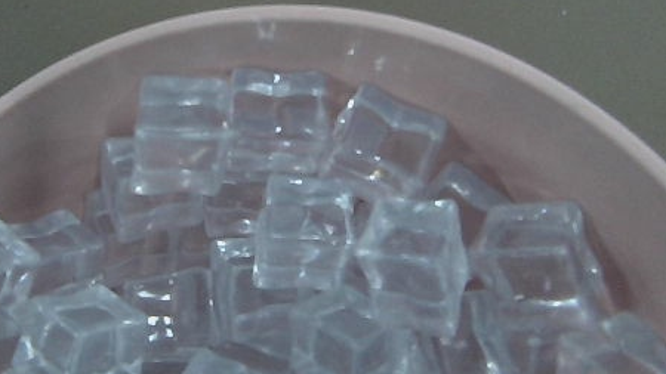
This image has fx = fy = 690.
### To pick up the ice at 409,250, how wide is it across?
A: 0.6 inches
B: 0.3 inches
C: 0.2 inches
D: 1.0 inches
D: 1.0 inches

### What's the distance from my viewpoint to the ice at 409,250?
A: 13.4 inches
B: 6.6 inches
B: 6.6 inches

